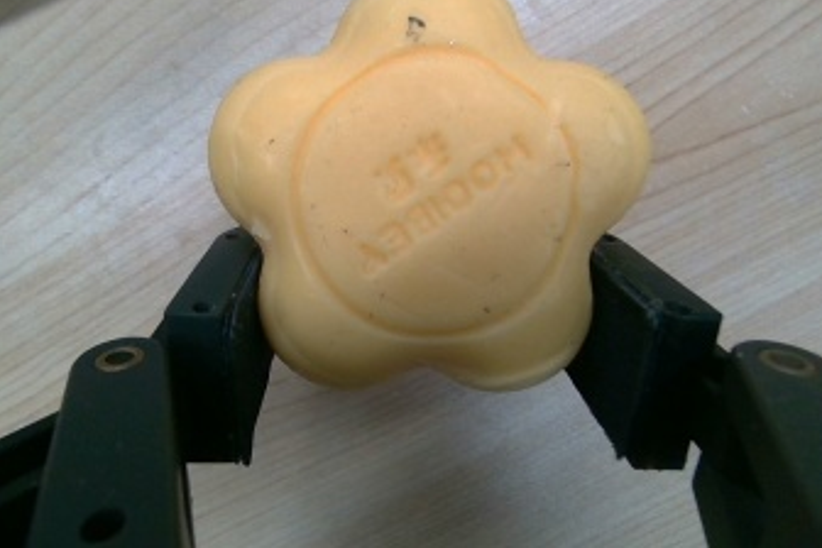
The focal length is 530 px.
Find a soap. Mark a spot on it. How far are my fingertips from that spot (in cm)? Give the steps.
Where the fingertips would meet: at (407, 264), depth ≈ 11.2 cm
Soap: at (429, 157), depth ≈ 6.1 cm
Ahead = object depth - fingertip depth = 6.1 - 11.2 = -5.1 cm
Right of the fingertips ≈ -0.2 cm
Down from the fingertips ≈ -1.3 cm
Straight-line distance = √(ahead² + right² + down²) = √((-5.1)² + (-0.2)² + (-1.3)²) = 5.3 cm
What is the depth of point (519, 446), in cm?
13.0
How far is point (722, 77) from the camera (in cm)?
12.3
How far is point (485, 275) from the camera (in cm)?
6.5
